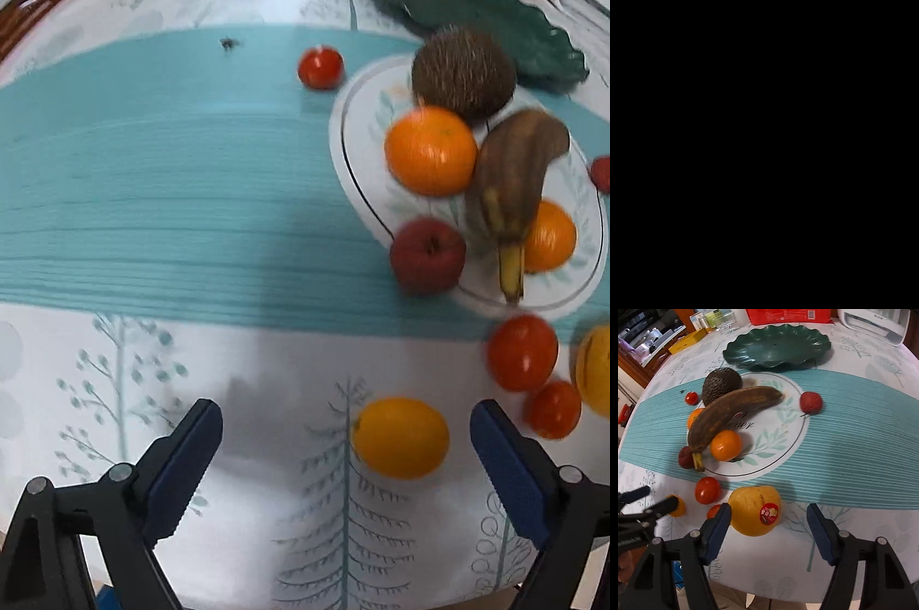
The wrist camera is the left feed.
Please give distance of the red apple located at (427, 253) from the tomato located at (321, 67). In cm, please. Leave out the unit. 12.4
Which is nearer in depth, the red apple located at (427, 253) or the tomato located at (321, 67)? red apple
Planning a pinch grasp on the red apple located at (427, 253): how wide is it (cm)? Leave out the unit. 3.1
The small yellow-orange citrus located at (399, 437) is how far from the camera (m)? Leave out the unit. 0.110
